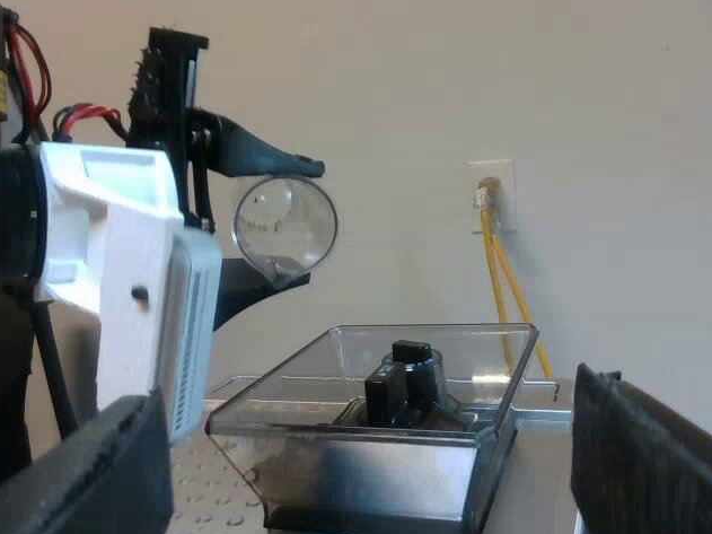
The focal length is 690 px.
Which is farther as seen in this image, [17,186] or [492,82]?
[492,82]

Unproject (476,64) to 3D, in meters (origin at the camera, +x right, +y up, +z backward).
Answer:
(0.189, 0.316, -1.089)

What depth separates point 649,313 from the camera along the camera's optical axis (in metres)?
1.08

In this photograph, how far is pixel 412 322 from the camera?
48.20 inches

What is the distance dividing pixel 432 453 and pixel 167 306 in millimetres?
125

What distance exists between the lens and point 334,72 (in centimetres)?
116.5

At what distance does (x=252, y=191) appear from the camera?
0.35 meters

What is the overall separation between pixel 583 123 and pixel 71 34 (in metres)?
0.94

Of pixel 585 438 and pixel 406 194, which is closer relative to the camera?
pixel 585 438

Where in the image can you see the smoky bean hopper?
[377,455]

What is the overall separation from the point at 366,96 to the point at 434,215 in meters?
0.23

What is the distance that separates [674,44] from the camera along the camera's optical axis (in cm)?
100.9

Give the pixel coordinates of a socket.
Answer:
(489,194)

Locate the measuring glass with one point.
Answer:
(284, 221)

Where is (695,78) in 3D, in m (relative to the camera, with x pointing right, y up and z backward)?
(0.493, 0.274, -1.010)

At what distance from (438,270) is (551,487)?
2.853ft

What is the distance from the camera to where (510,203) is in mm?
1127

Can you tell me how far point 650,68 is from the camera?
102.4 centimetres

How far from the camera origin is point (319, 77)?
1175 millimetres

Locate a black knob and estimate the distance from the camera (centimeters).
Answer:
[404, 381], 31.1 centimeters

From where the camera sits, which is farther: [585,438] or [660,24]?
[660,24]
